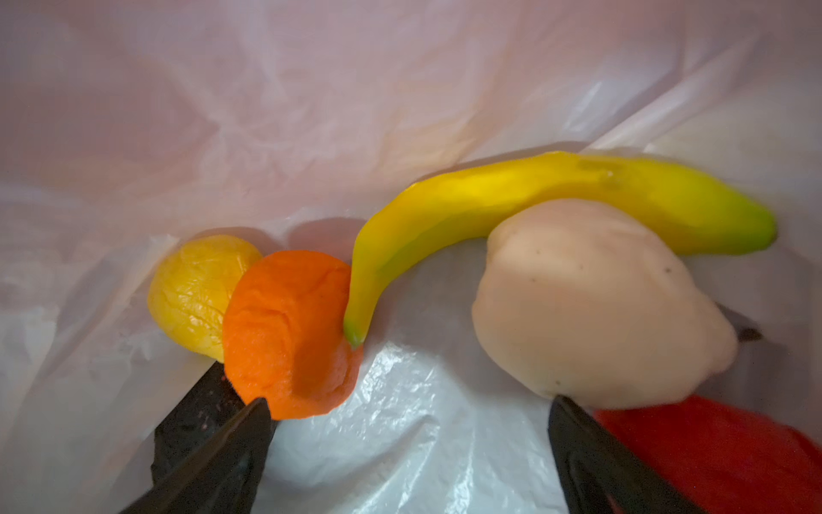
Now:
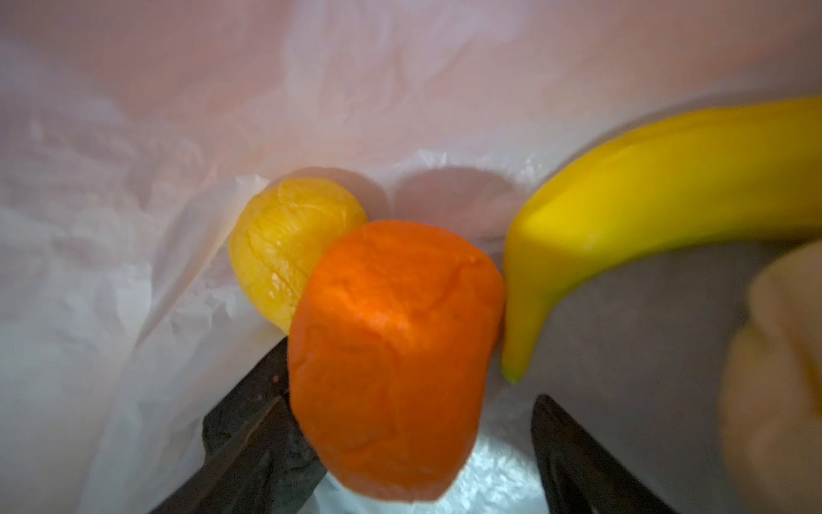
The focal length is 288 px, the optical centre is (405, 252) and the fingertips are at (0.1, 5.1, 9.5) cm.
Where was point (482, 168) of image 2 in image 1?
[348, 216]
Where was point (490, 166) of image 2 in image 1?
[353, 214]
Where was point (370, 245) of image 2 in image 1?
[273, 264]
